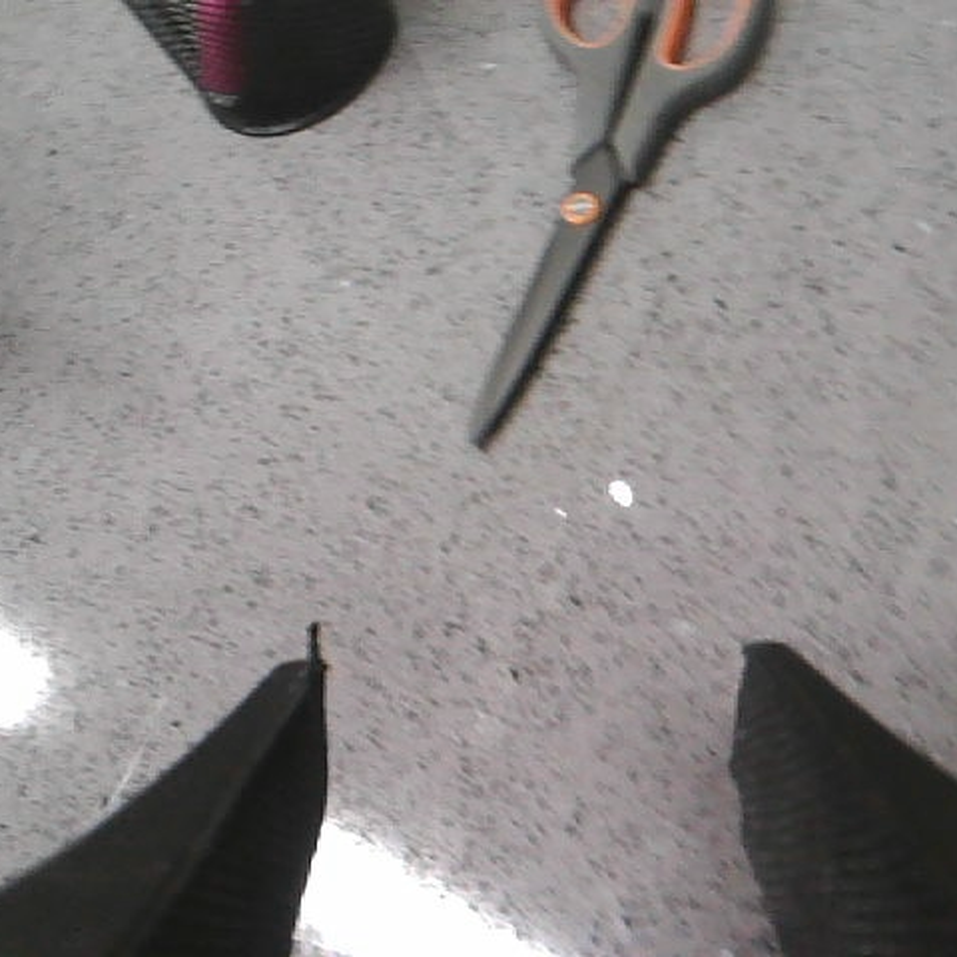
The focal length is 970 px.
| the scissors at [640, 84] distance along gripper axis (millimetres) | 232 |
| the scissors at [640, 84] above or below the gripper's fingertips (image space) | above |
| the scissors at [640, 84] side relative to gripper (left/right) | right |
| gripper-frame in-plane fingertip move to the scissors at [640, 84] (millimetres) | right by 36, up by 72 |
